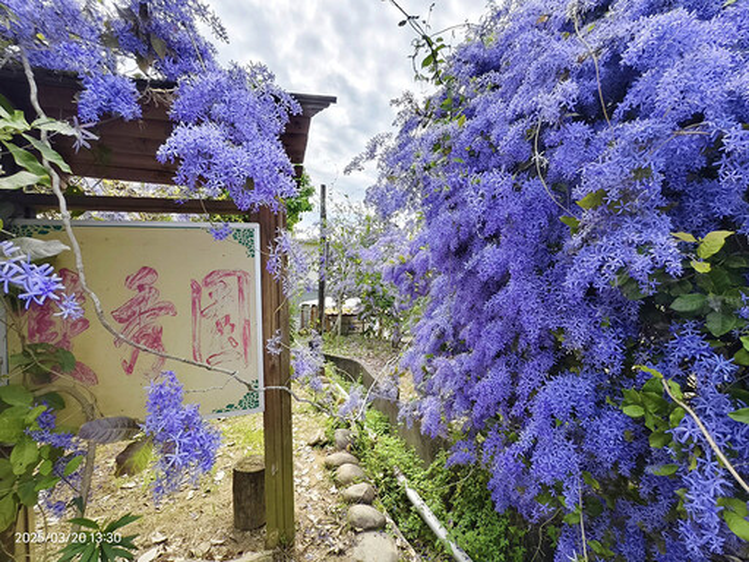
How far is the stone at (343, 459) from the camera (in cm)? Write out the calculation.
Edge pixels: (324, 464), (355, 457)
Actual span ~ 29.3 cm
Apparent span = sqrt((355 - 324)**2 + (464 - 457)**2) = 32 px
Focal length ~ 330 px
Distance from the camera = focal length * actual span / apparent span = 330 * 29.3 / 32 = 302.2 cm
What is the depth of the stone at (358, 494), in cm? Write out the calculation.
Edge pixels: (341, 493), (375, 493)
Actual span ~ 25.7 cm
Apparent span = 375 - 341 = 34 px
Distance from the camera = focal length * actual span / apparent span = 330 * 25.7 / 34 = 249.4 cm
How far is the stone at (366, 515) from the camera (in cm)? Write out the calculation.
Edge pixels: (346, 517), (385, 517)
Actual span ~ 26.7 cm
Apparent span = 385 - 346 = 39 px
Distance from the camera = focal length * actual span / apparent span = 330 * 26.7 / 39 = 225.9 cm
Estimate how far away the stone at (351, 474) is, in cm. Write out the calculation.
Edge pixels: (334, 475), (365, 475)
Actual span ~ 25.8 cm
Apparent span = 365 - 334 = 31 px
Distance from the camera = focal length * actual span / apparent span = 330 * 25.8 / 31 = 274.6 cm
